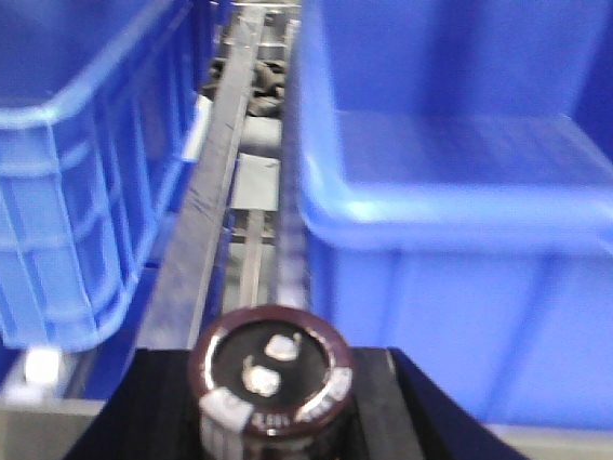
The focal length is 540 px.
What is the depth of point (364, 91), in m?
0.62
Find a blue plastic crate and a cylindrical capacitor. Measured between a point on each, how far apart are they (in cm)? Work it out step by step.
Blue plastic crate: pixel (448, 132), depth ≈ 59.4 cm
Cylindrical capacitor: pixel (270, 368), depth ≈ 9.2 cm
Difference across the image ≈ 24.1 cm
Depth difference = 59.4 - 9.2 = 50.2 cm
Straight-line distance = sqrt(difference across the image^2 + depth difference^2) = sqrt(24.1^2 + 50.2^2) = 55.7 cm
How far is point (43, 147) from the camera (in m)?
0.27
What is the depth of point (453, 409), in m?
0.09
